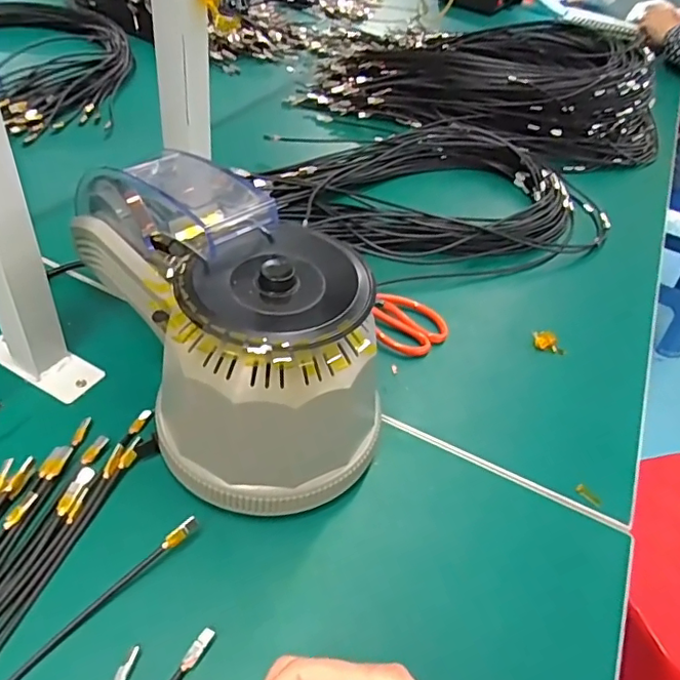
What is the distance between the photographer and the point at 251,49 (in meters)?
1.05

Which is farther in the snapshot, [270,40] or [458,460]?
[270,40]

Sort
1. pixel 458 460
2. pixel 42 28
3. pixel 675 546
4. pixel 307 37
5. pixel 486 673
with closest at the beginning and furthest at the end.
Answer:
pixel 486 673
pixel 458 460
pixel 675 546
pixel 42 28
pixel 307 37

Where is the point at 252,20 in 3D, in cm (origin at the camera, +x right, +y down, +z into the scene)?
(-16.2, -59.6, 106.0)

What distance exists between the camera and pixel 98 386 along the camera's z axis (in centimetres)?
45.0

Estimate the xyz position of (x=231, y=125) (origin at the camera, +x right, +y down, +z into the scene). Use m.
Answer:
(-0.160, -0.316, 0.838)

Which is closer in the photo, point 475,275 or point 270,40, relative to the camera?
point 475,275

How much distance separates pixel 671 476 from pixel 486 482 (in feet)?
1.69

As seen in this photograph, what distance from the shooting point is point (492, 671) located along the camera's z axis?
0.34 metres

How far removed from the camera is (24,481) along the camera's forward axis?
0.37 m

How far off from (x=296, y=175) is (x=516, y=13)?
1.42m

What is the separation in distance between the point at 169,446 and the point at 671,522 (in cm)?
68.2

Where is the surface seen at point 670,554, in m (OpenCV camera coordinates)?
(0.416, 0.270, 0.724)

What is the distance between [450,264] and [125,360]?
1.184 ft

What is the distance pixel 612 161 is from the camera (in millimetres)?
879

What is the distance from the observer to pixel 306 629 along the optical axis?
1.136 ft

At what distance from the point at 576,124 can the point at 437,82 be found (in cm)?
22.6

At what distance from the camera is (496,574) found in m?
0.38

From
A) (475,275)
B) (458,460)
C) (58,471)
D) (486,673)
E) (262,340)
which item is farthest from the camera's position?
(475,275)

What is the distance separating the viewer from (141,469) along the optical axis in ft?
1.29

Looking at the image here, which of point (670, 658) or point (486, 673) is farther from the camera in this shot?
point (670, 658)

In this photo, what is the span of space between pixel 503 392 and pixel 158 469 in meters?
0.30

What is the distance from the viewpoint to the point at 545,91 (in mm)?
839
